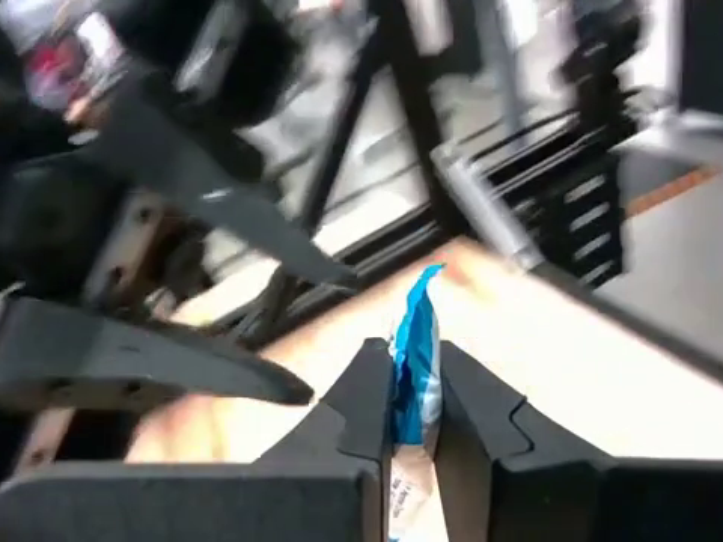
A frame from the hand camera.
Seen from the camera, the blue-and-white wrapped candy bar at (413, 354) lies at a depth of 94 mm.
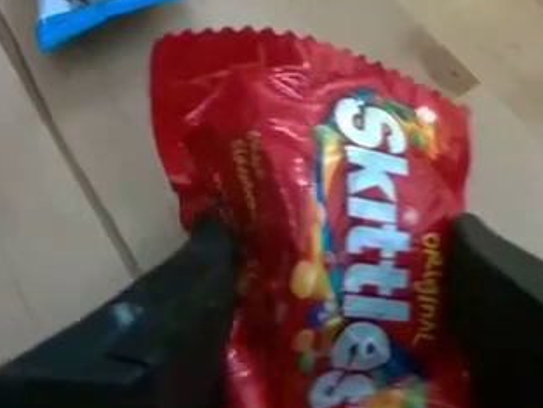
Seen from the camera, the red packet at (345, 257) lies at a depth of 93 mm.
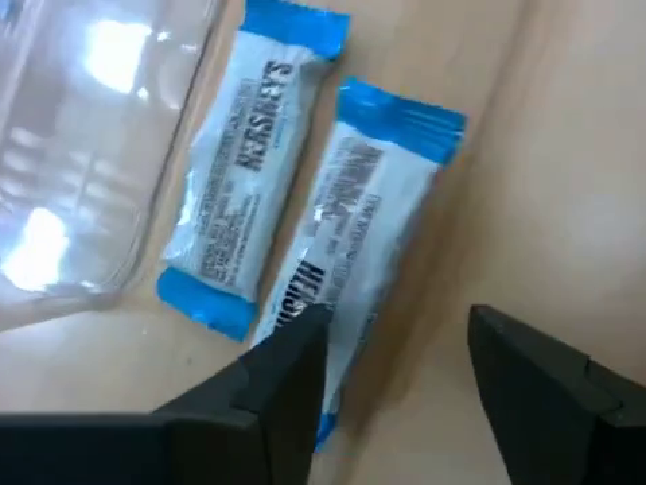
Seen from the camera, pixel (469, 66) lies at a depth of 112 mm.
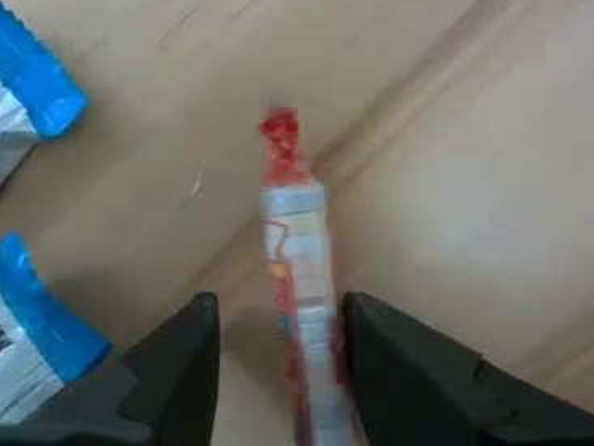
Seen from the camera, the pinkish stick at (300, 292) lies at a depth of 96 mm.
